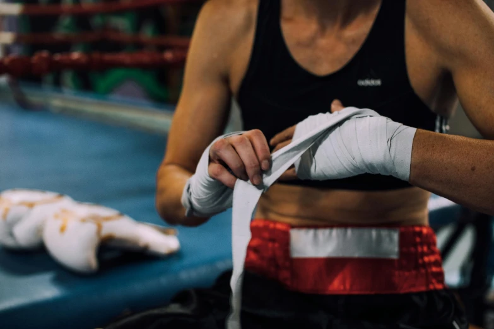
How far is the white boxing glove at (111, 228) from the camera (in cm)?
109.7
